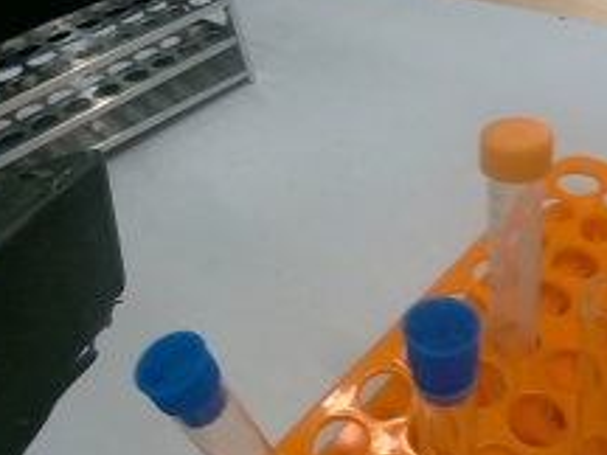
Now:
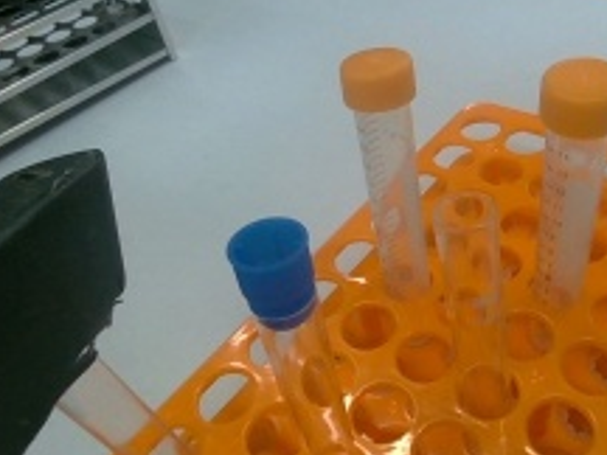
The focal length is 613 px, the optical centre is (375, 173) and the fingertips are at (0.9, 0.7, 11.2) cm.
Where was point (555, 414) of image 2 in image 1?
out of view
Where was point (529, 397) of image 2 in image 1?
out of view
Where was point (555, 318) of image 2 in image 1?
out of view
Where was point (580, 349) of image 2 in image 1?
out of view
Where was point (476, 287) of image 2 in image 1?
out of view
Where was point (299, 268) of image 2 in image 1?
[470, 351]
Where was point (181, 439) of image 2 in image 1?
out of view
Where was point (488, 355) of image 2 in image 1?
out of view
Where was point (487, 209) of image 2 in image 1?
out of view
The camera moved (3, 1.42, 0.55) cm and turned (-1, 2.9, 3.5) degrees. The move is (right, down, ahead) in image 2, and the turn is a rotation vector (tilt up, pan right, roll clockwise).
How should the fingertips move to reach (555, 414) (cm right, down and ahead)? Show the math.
In image 1: out of view, so can't triangulate
Depth by eye ≈ 17.5 cm
Right of the camera = (x − centre x) × depth ÷ focal length = (555 − 375) × 17.5 ÷ 613 = 5.1 cm
Down from the camera = (y − centre y) × depth ÷ focal length = (414 − 173) × 17.5 ÷ 613 = 6.9 cm
From the fingertips = (right, down, depth) − fingertips = (5.1, 6.9, 17.5) − (0.9, 0.7, 11.2) = (4.2, 6.2, 6.3) cm
Would the fingertips close on that exact spot? no
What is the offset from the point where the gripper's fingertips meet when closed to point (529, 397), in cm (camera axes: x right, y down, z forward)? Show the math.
In image 1: out of view, so can't triangulate
Depth by eye ≈ 17.5 cm
Right of the camera = (x − centre x) × depth ÷ focal length = (529 − 375) × 17.5 ÷ 613 = 4.4 cm
Down from the camera = (y − centre y) × depth ÷ focal length = (397 − 173) × 17.5 ÷ 613 = 6.4 cm
From the fingertips = (right, down, depth) − fingertips = (4.4, 6.4, 17.5) − (0.9, 0.7, 11.2) = (3.5, 5.7, 6.3) cm
Would the fingertips close on that exact spot? no
